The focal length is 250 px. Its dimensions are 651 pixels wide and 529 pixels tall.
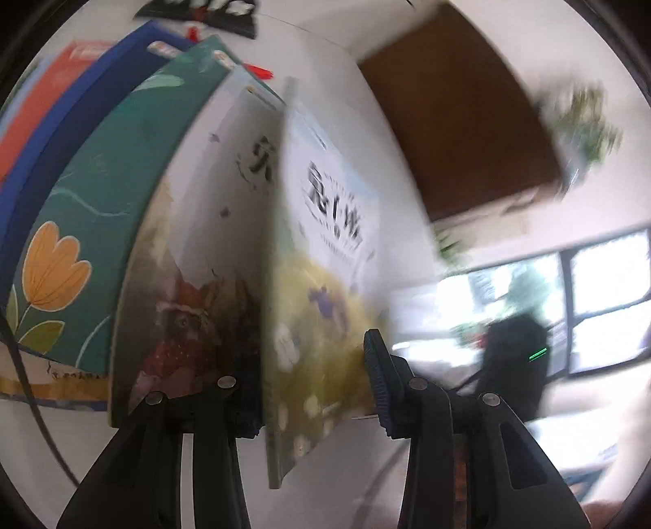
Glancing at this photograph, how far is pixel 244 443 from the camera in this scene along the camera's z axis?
119 millimetres

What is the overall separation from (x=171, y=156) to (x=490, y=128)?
1.268 feet

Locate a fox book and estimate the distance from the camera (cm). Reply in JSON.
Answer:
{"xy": [191, 293], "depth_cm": 9.3}

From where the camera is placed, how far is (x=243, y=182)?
12.0 centimetres

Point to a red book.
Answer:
(37, 106)

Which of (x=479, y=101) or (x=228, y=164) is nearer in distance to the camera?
(x=228, y=164)

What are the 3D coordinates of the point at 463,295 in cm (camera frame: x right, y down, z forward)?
(102.0, 17.6, 160.1)

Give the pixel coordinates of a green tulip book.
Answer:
(94, 228)

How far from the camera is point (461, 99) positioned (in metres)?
0.274

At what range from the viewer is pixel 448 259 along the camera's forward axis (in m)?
1.541

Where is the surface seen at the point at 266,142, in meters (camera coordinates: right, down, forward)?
(-0.035, -0.080, 0.138)

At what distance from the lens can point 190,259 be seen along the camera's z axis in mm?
93

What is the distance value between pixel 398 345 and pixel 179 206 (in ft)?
0.759

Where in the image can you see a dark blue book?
(69, 122)

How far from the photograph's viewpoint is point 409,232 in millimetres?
297

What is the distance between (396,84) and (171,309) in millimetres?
480

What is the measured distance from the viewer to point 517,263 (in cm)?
126.8

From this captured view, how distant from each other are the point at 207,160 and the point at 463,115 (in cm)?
37.2

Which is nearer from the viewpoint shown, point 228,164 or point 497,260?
point 228,164

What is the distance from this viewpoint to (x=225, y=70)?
0.116 m

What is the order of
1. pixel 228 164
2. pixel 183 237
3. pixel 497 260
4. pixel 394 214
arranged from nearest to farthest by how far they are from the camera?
pixel 183 237, pixel 228 164, pixel 394 214, pixel 497 260
